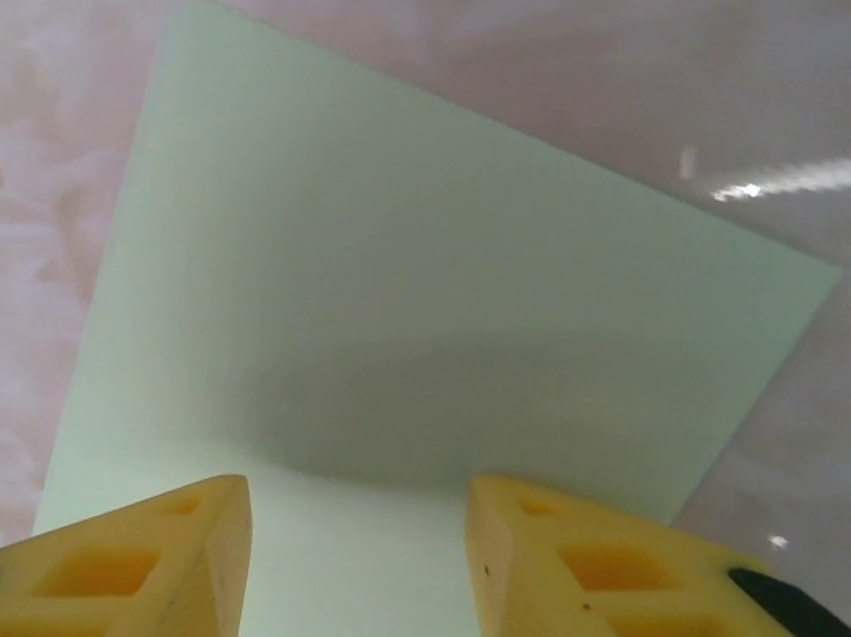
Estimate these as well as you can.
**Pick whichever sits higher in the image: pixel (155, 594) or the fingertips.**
In the image, the fingertips appear higher than pixel (155, 594).

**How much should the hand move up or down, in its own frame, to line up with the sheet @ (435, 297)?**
The gripper should go 31 mm up.

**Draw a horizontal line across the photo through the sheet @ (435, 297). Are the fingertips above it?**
No.

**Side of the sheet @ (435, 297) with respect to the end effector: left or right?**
Hmm, right.

